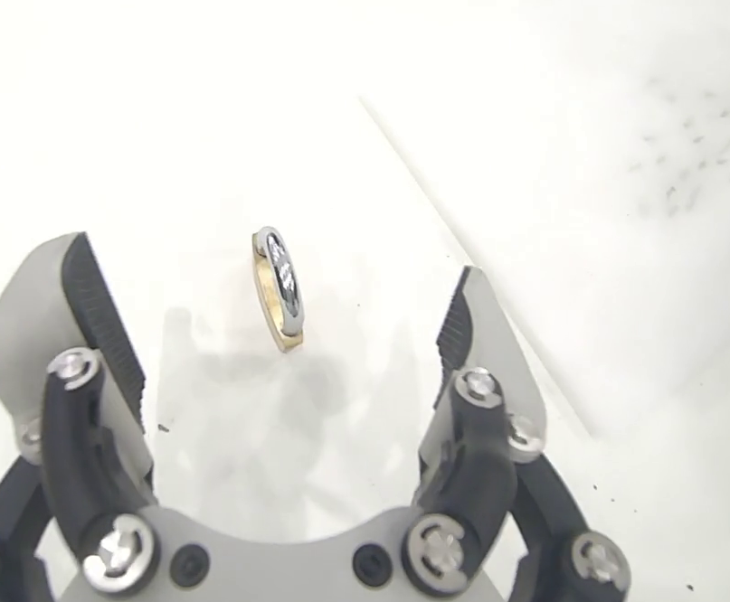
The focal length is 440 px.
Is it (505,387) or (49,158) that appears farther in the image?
(49,158)

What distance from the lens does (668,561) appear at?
214mm

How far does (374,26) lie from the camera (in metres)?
0.22

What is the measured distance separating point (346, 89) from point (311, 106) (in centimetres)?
2.0

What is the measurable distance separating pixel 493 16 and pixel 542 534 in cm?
25.3

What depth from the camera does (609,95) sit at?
24.4 centimetres

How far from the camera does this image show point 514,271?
0.21 meters

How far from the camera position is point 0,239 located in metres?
0.16

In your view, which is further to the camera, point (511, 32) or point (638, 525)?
point (511, 32)

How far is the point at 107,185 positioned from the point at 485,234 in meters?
0.18

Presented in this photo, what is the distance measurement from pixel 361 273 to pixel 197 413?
3.64 inches

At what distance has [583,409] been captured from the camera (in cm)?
21.3

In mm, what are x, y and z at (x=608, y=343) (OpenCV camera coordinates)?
(112, 19, 220)

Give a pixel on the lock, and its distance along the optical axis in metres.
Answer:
(281, 289), 0.128 metres

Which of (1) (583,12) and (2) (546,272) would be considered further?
(1) (583,12)

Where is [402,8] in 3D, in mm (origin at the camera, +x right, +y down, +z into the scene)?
(22, -158, 226)

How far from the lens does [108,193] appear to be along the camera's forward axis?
17.5cm

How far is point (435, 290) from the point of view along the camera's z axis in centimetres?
20.4
